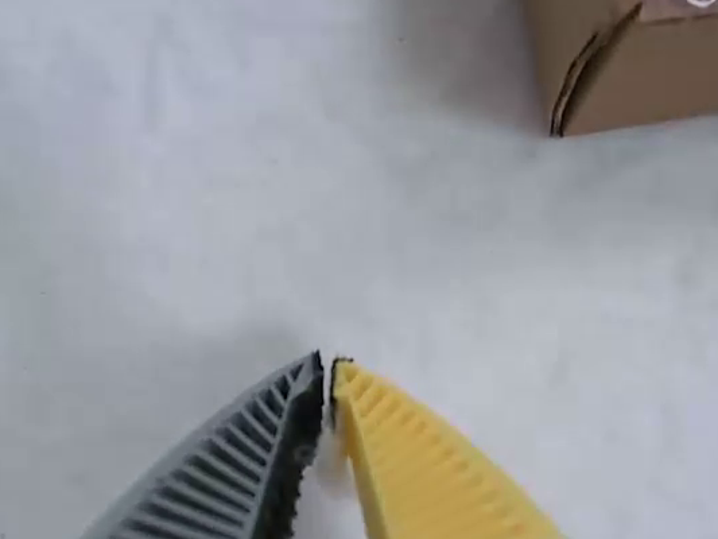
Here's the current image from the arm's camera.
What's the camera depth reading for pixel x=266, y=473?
Approximately 3.8 inches.
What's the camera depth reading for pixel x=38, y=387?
Approximately 5.8 inches.
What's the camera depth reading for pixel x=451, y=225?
Approximately 5.6 inches.
